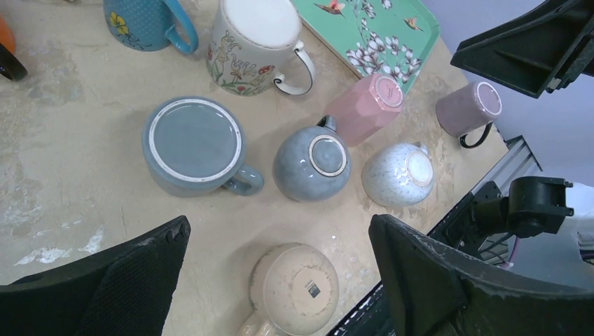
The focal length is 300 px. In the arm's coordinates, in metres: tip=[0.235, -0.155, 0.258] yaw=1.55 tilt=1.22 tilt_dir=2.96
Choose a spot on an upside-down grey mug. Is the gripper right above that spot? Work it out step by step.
Upside-down grey mug: pixel (195, 143)
Where the gripper would land: (209, 255)
Gap right in the picture ≈ -0.038 m
Gap up in the picture ≈ 0.103 m
Picture right, in the arm's axes = (cos(yaw), sin(yaw)) = (cos(1.55), sin(1.55)) = (0.021, 1.000)
Picture up, in the arm's axes = (-sin(yaw), cos(yaw)) = (-1.000, 0.021)
Move = gap right * picture right + gap up * picture up = -0.038 * (0.021, 1.000) + 0.103 * (-1.000, 0.021) = (-0.104, -0.036) m
New position = tip + move = (0.235, -0.155) + (-0.104, -0.036) = (0.131, -0.191) m
Distance to move = sqrt((-0.104)^2 + (-0.036)^2) = 0.110 m
Lined up (within 0.02 m)? 0.110 >= 0.02, so no
